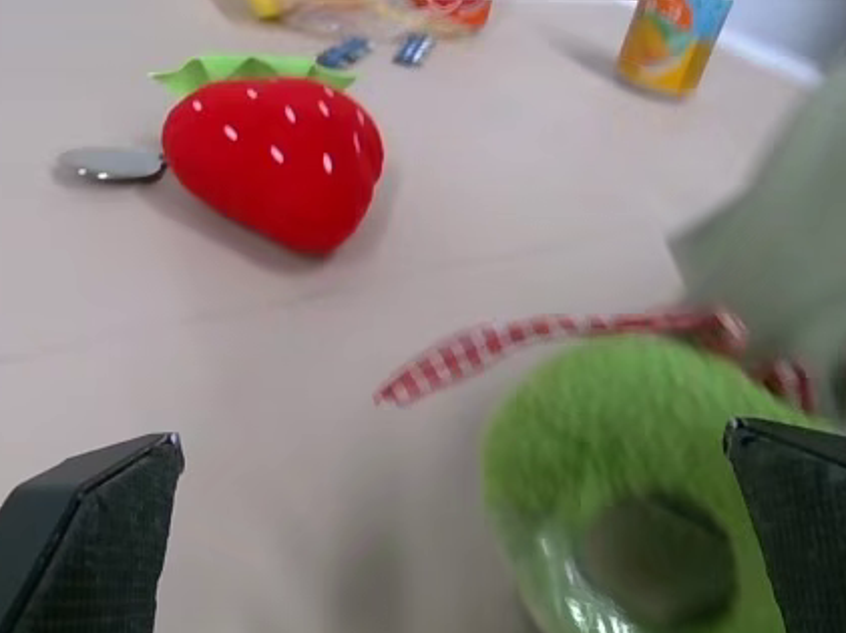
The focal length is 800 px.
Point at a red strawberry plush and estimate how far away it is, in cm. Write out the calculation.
Location: (282, 153)
Edge pixels: (182, 102), (371, 199)
Span in pixels = sqrt((371 - 182)^2 + (199 - 102)^2) = 212 px
Real span: about 8.2 cm
Distance = focal length * real span / span in pixels = 800 * 8.2 / 212 = 30.9 cm
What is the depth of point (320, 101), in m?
0.315
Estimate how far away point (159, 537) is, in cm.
9.6
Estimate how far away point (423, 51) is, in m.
0.556
